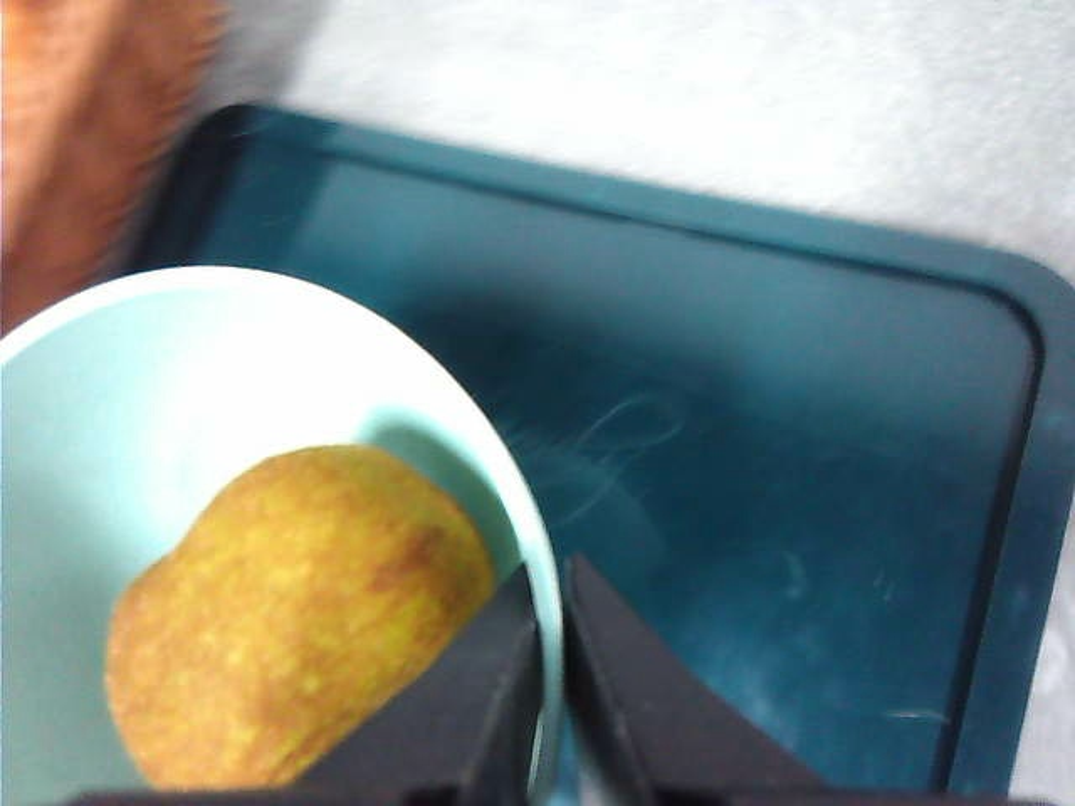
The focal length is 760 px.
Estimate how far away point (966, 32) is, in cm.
21.0
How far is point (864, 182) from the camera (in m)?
0.205
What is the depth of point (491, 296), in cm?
21.8
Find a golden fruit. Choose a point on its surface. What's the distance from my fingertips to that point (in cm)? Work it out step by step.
Where the fingertips would meet: pixel (556, 582), depth: about 12.3 cm
Golden fruit: pixel (294, 613), depth: about 11.9 cm
Ahead = object depth - fingertip depth = 11.9 - 12.3 = -0.4 cm
Right of the fingertips: about -4.1 cm
Down from the fingertips: about 0.4 cm
Straight-line distance = sqrt(ahead^2 + right^2 + down^2) = sqrt((-0.4)^2 + (-4.1)^2 + 0.4^2) = 4.1 cm
